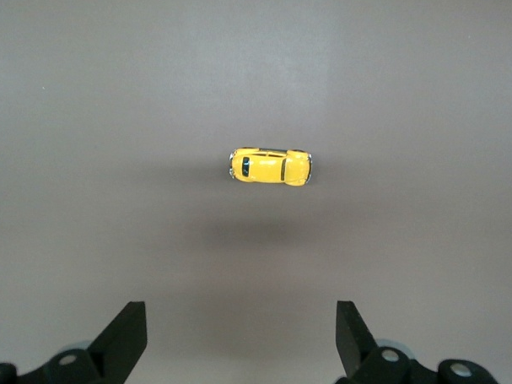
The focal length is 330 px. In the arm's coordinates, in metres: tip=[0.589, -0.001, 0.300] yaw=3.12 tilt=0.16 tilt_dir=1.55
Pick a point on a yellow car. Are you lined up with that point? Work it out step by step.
Yellow car: at (261, 164)
Going straight down, the gripper lands at: (254, 179)
Gap right in the picture ≈ 0.010 m
Gap up in the picture ≈ 0.021 m
Picture right, in the arm's axes = (cos(yaw), sin(yaw)) = (cos(3.12), sin(3.12)) = (-1.000, 0.022)
Picture up, in the arm's axes = (-sin(yaw), cos(yaw)) = (-0.022, -1.000)
Move = gap right × picture right + gap up × picture up = 0.010 × (-1.000, 0.022) + 0.021 × (-0.022, -1.000) = (-0.010, -0.021) m
Goal = tip + move = (0.589, -0.001) + (-0.010, -0.021) = (0.579, -0.022) m
Length of the move = √((-0.010)² + (-0.021)²) = 0.023 m
Lined up (within 0.02 m)? 0.023 ≥ 0.02, so no
